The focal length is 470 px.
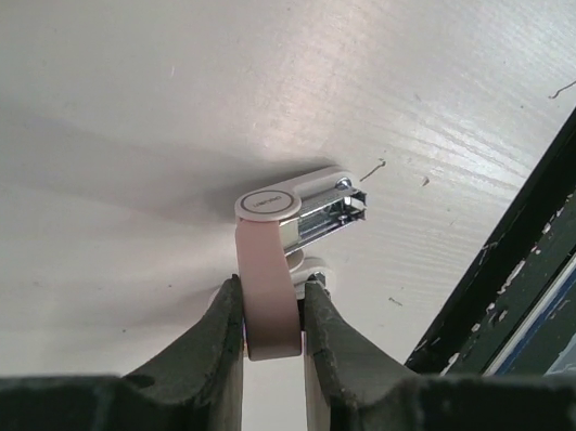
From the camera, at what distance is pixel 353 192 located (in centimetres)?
19.8

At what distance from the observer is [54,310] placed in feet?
0.641

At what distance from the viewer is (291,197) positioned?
7.11 inches

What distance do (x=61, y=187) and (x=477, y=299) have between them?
0.865 ft

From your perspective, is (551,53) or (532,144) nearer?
(551,53)

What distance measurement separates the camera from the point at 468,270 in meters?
0.300

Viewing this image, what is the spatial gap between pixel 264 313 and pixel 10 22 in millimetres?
117

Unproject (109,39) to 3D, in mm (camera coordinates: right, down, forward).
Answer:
(-59, -58, 155)

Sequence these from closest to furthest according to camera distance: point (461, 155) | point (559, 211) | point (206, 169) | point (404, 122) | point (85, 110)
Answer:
point (85, 110) → point (206, 169) → point (404, 122) → point (461, 155) → point (559, 211)

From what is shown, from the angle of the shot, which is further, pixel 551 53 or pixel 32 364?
pixel 551 53

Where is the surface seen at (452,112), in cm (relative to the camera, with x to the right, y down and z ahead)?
(7.8, -4.9, 22.4)

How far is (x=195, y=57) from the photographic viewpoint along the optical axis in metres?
0.168

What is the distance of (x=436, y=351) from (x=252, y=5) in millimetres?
263

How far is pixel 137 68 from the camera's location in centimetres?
16.2

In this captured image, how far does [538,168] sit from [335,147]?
0.140 meters

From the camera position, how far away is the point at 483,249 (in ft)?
0.983

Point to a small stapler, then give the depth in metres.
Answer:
(296,205), 0.176 metres

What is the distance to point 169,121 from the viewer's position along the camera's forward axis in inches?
6.90
